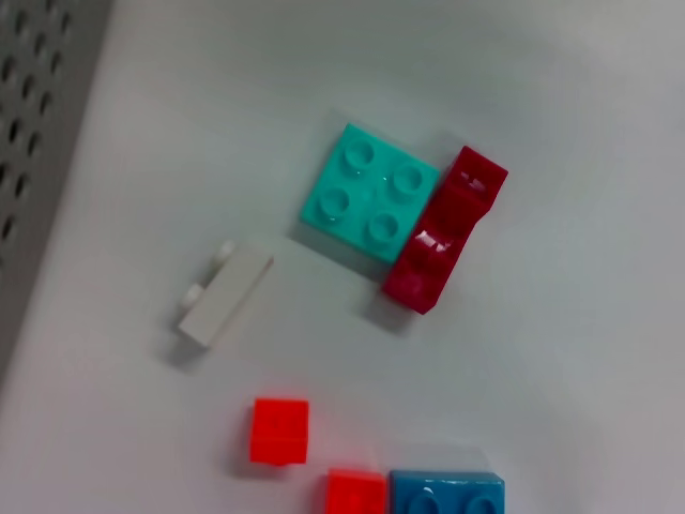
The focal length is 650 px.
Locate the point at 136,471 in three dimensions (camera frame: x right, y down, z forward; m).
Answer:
(-0.056, 0.060, 0.186)

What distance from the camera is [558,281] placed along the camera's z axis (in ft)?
0.659

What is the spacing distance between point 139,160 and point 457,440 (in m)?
0.126

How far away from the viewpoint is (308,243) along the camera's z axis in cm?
19.6

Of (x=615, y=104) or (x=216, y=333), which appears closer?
(x=216, y=333)

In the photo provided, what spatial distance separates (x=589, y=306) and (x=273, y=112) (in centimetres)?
11.3

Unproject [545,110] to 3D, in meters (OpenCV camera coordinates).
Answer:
(0.066, -0.047, 0.206)

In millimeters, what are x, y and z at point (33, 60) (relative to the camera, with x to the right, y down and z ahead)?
(-66, -44, 145)

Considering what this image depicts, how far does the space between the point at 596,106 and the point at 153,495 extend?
6.99 inches

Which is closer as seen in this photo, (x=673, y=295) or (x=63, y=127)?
(x=63, y=127)

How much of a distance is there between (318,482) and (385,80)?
0.403ft

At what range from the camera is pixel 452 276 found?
199mm

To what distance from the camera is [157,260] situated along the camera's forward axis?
0.632 feet

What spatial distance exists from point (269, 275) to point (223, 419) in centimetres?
4.4

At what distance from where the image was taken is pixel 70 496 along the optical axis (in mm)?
184

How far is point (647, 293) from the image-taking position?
202 millimetres

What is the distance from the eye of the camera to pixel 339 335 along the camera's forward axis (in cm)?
19.4

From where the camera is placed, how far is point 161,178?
0.195 m

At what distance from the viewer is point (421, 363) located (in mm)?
195

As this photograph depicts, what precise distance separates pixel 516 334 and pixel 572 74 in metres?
0.084
